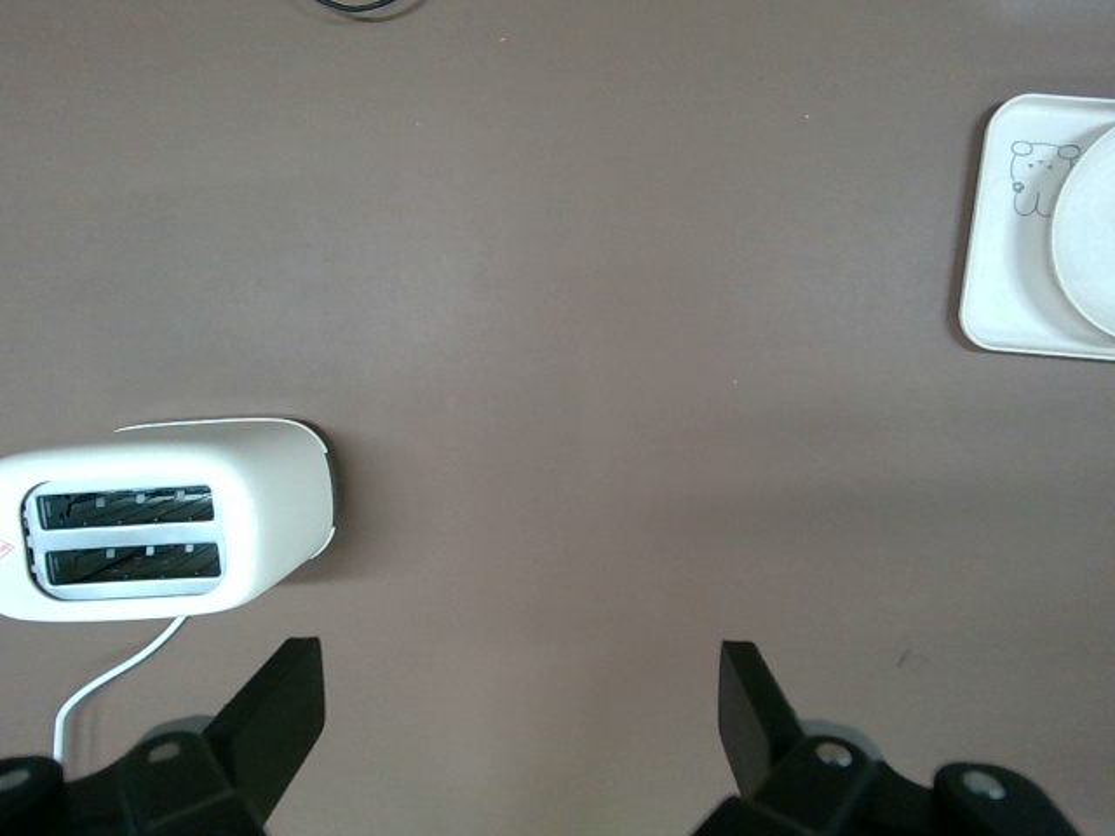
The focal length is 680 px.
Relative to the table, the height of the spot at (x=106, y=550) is 130 mm.
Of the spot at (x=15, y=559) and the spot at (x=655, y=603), the spot at (x=15, y=559) is higher.
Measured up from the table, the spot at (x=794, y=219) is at 0 mm.
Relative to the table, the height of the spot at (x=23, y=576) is 152 mm.
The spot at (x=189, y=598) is 150 mm above the table.
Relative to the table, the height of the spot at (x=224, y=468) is 154 mm.
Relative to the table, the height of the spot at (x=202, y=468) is 156 mm.
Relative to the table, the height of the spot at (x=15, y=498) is 155 mm.
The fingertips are 469 mm off the table.
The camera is 626 mm above the table.
